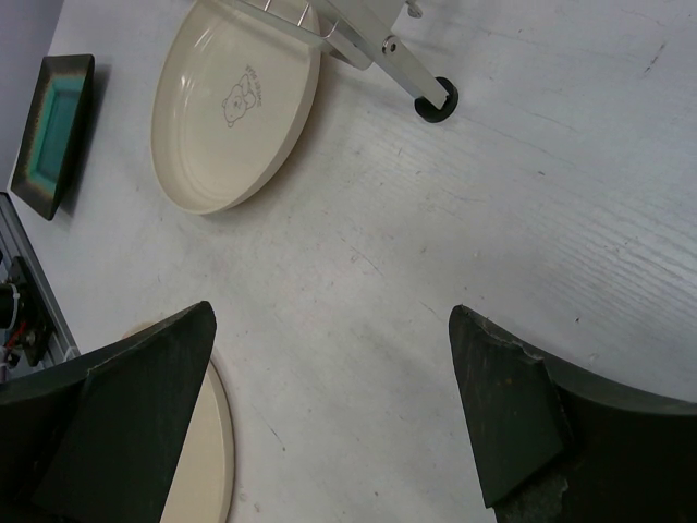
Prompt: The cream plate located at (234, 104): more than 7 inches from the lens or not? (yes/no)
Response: yes

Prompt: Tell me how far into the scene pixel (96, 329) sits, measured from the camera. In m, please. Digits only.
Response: 0.466

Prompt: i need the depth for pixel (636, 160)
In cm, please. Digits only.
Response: 17.6

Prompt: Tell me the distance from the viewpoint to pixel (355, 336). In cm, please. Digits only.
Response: 25.3

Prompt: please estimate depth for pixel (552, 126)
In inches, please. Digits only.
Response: 7.8

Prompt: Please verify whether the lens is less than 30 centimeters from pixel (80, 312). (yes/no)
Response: no

